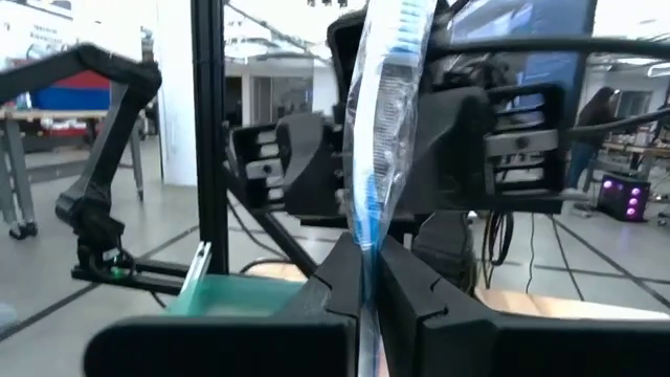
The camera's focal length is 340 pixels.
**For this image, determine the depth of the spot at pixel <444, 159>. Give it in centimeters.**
I'd estimate 15.2 centimeters.

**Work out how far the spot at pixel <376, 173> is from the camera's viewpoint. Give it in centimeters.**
Somewhere near 10.0 centimeters.

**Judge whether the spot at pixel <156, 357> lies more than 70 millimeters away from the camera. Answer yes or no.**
no

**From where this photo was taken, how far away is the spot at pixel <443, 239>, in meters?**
Roughly 0.465 meters from the viewpoint.

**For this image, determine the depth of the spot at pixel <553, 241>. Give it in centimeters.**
Around 316.5 centimeters.

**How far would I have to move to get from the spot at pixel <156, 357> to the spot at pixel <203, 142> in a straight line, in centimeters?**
Estimated: 50.2 centimeters.

